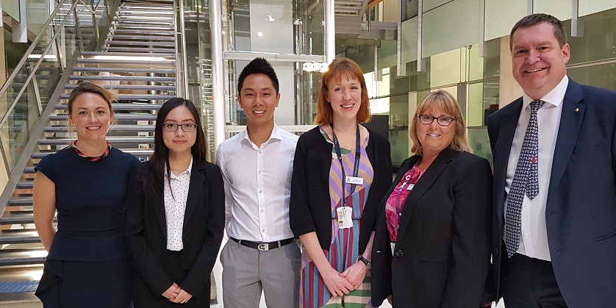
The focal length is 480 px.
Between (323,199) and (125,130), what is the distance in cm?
600

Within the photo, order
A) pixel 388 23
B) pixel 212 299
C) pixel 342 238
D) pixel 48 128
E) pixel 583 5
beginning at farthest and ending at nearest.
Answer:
1. pixel 388 23
2. pixel 583 5
3. pixel 48 128
4. pixel 212 299
5. pixel 342 238

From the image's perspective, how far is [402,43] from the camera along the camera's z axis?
48.2 ft

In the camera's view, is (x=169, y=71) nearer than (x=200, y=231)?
No

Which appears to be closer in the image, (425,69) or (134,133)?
(134,133)

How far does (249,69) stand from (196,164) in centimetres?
52

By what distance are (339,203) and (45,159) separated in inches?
53.0

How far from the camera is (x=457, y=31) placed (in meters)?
12.1

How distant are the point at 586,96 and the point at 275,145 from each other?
53.8 inches

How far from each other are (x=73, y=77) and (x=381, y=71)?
11.5 metres

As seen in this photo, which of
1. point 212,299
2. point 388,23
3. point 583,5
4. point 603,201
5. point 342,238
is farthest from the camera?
point 388,23

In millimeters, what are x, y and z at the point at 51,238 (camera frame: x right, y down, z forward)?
(-1243, 411, 2366)

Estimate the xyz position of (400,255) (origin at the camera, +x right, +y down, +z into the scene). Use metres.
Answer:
(0.39, 0.42, 1.96)

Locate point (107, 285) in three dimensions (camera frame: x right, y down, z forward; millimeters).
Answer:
(-902, 594, 2185)

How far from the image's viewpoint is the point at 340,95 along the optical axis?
2.13 meters

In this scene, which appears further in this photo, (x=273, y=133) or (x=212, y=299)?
(x=212, y=299)

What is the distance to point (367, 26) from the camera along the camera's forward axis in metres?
13.8

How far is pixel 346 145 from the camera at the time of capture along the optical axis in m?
2.21

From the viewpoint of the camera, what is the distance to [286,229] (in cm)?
230

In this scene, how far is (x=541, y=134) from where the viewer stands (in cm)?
180

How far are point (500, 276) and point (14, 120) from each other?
619cm

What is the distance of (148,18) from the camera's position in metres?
12.6

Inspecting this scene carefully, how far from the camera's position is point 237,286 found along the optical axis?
90.0 inches
